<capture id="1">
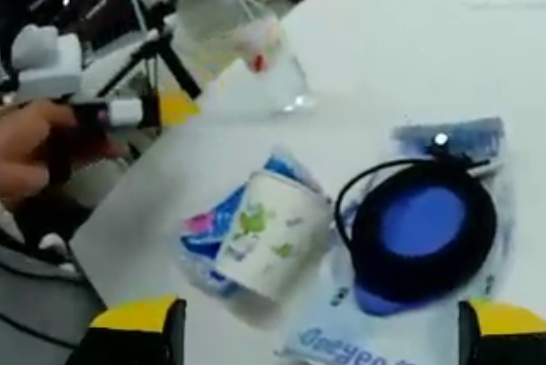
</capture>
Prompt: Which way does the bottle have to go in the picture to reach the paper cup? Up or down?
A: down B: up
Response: A: down

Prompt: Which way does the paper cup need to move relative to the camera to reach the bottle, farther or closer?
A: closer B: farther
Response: B: farther

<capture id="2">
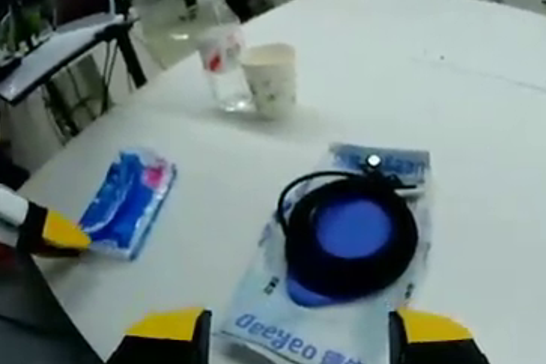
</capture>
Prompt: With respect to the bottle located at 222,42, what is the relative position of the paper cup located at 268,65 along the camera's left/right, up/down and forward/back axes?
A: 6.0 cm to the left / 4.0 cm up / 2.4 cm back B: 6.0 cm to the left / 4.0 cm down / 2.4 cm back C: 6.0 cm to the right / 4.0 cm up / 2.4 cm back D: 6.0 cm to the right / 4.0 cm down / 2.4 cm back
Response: D: 6.0 cm to the right / 4.0 cm down / 2.4 cm back

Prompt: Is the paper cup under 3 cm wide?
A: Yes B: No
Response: B: No

